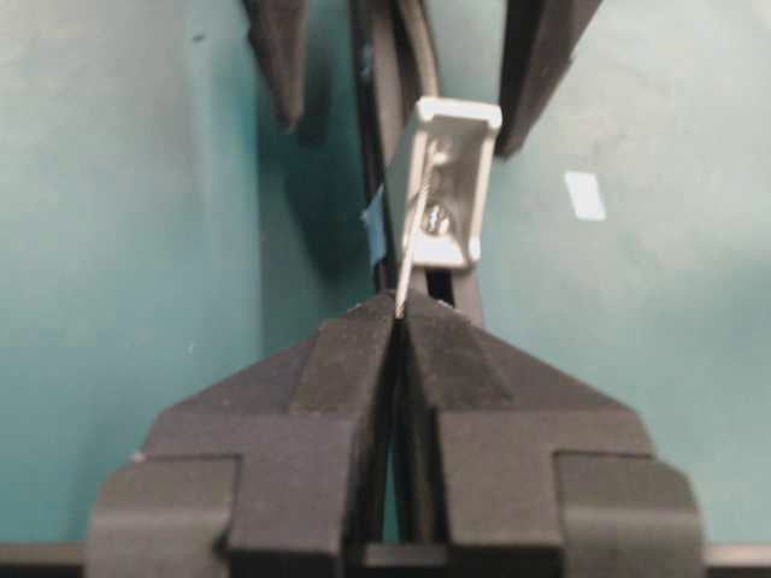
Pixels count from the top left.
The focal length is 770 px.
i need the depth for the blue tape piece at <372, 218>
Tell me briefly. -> 19.8 cm from the camera.
